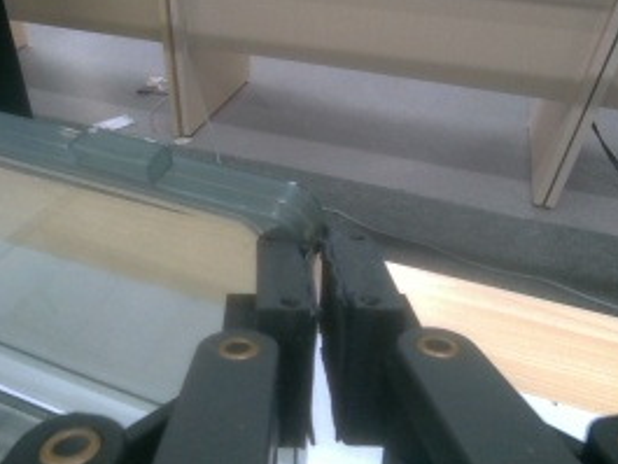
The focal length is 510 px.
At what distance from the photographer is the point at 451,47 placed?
141.0 centimetres

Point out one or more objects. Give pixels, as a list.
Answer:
- lid (29, 234)

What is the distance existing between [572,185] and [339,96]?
3.102ft

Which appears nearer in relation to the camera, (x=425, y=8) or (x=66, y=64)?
(x=425, y=8)

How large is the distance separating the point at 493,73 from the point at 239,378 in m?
1.52

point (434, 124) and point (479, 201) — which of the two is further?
point (434, 124)

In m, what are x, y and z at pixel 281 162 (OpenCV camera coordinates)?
(-0.097, -0.234, 1.700)

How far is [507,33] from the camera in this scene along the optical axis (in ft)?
4.43

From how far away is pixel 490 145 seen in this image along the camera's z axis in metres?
1.89

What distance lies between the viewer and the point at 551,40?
132.8 centimetres

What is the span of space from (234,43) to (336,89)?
2.387 ft

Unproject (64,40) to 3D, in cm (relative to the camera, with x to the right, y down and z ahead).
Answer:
(-125.0, -97.7, 248.2)

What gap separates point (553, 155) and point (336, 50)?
691 millimetres

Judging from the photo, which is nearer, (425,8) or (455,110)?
(425,8)

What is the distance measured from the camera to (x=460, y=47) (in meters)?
1.40

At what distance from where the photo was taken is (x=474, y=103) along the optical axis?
2.17 m

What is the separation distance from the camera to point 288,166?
1.69 m

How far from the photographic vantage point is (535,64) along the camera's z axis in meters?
1.38
